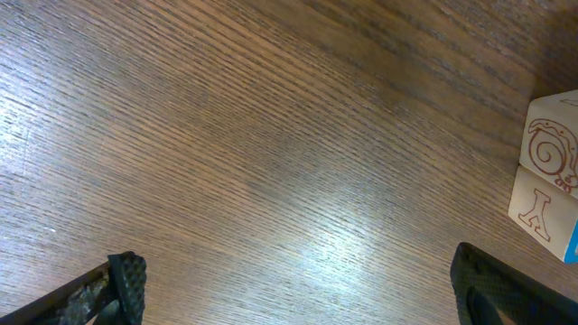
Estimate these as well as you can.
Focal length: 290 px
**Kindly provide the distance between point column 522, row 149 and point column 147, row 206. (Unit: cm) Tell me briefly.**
It comes to 17 cm.

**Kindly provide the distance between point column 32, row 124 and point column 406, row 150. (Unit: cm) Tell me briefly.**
It comes to 15 cm.

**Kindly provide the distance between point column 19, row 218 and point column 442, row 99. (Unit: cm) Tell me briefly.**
It comes to 19 cm.

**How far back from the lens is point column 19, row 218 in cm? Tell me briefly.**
13 cm from the camera.

